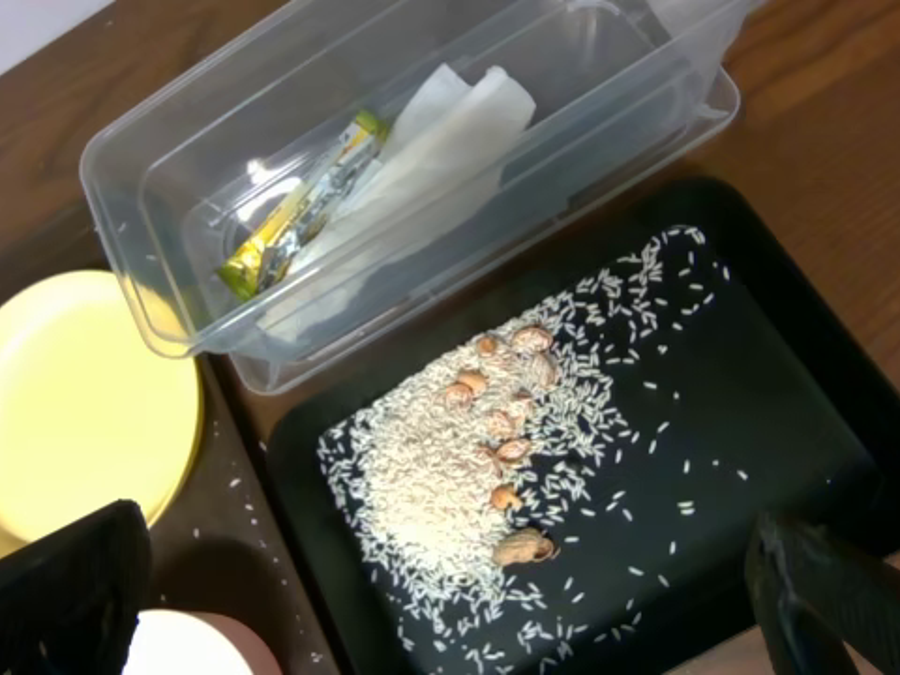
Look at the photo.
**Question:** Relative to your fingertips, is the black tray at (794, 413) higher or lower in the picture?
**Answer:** The black tray at (794, 413) is higher in the picture.

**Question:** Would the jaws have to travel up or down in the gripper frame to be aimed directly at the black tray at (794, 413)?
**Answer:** In gripper coordinates, the vertical direction toward the black tray at (794, 413) is down.

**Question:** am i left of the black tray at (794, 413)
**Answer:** Yep

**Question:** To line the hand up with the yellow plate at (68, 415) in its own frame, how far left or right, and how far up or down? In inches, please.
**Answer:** It's 9.4 inches left and 5.3 inches down in the gripper's frame.

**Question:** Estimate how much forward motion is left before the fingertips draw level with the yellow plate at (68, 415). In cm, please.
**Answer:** Looks like 25.5 centimetres.

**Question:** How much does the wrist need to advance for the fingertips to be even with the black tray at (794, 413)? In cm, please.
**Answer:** 18.4 centimetres from the fingertips.

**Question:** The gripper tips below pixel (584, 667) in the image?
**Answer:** Nope.

